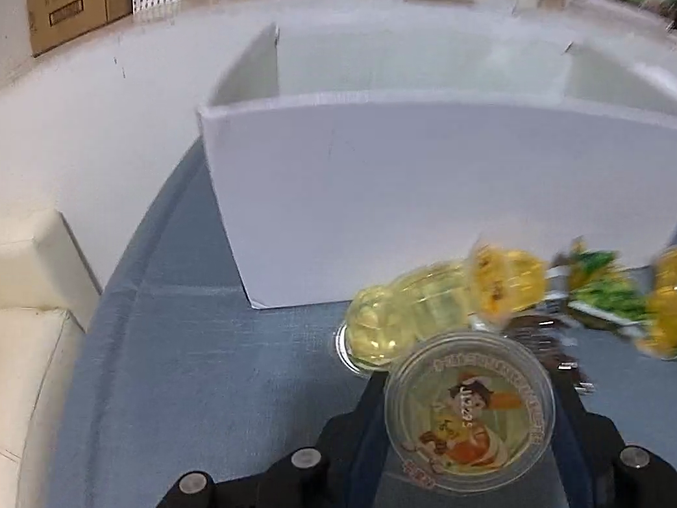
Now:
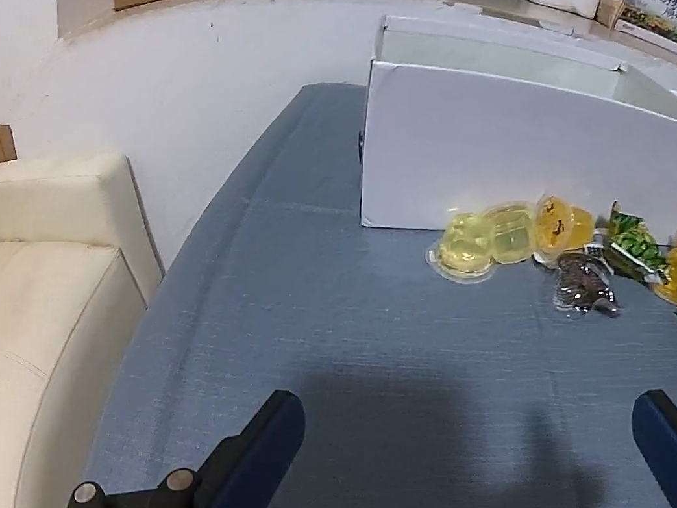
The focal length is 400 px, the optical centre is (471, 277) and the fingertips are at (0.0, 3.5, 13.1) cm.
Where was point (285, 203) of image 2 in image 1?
[174, 286]
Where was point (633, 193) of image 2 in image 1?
[599, 213]
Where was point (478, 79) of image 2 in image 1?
[362, 107]
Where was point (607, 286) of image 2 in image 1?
[570, 355]
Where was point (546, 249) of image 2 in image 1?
[486, 314]
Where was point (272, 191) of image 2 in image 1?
[162, 271]
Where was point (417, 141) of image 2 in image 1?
[286, 203]
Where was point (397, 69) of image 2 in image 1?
[233, 117]
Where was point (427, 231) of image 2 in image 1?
[335, 305]
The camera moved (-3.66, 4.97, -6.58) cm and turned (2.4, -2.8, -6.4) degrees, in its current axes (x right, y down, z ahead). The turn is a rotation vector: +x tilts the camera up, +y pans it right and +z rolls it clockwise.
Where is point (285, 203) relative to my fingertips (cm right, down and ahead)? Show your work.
Same point in image 1: (174, 286)
Lens distortion: too large to triangulate
Depth by eye: about 27.7 cm
Right of the camera: about -14.1 cm
Down from the camera: about -5.6 cm
From the fingertips = (right, down, depth) - fingertips = (-14.1, -5.6, 27.7) - (0.0, 3.5, 13.1) = (-14.1, -9.1, 14.6) cm
Between the fingers? no
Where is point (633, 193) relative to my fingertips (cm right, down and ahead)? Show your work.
Same point in image 1: (599, 213)
Lens distortion: too large to triangulate
Depth by eye: about 29.1 cm
Right of the camera: about 12.8 cm
Down from the camera: about -6.6 cm
From the fingertips = (right, down, depth) - fingertips = (12.8, -6.6, 29.1) - (0.0, 3.5, 13.1) = (12.8, -10.1, 16.0) cm
Between the fingers? no
